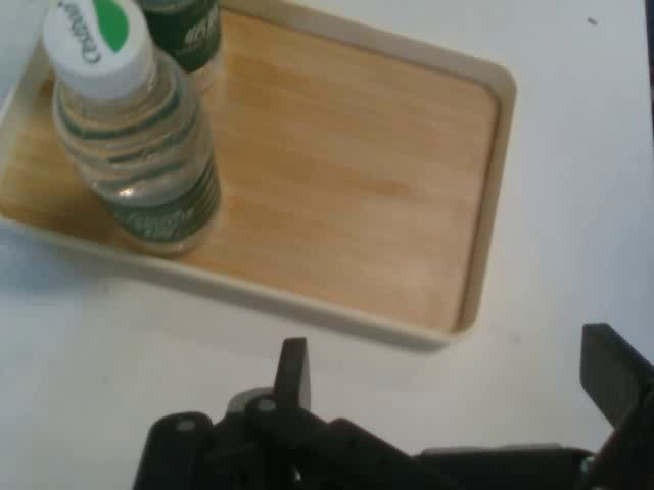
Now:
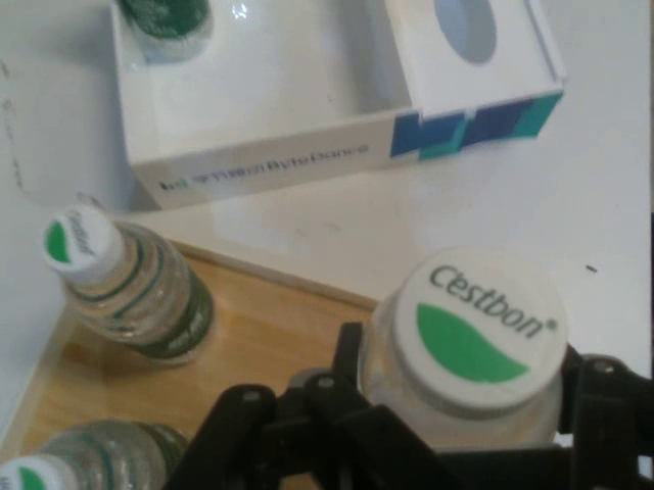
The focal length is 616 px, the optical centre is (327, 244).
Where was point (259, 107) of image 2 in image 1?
out of view
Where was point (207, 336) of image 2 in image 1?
[216, 56]
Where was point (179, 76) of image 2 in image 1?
out of view
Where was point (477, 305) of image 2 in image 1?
out of view
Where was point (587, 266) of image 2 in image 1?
[588, 19]
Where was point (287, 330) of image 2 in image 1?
[294, 72]
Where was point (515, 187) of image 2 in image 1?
out of view
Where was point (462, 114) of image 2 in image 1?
out of view
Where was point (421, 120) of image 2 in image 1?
out of view
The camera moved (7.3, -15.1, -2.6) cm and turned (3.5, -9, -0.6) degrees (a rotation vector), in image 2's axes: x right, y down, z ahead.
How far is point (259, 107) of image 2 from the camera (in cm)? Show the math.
Same point in image 1: out of view, so can't triangulate
Estimated depth ≈ 50.4 cm
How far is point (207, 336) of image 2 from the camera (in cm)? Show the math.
Same point in image 1: (216, 56)
Lens distortion: small
Without the rotation = (216, 56) rotated by (-3.5, 9, 0.6) degrees = (317, 98)
Disparity in y = 98 − 336 = -238 px
Pixels from centre = 98 − 244 = -146 px
Depth = (focal length × move down − pixels from centre × move ahead) ÷ disparity = (616 × (-15.1) − (-146) × (-2.6)) ÷ (-238) = (-9301.6 − 379.6) ÷ (-238) = -9681.2 ÷ (-238) = 40.7 cm
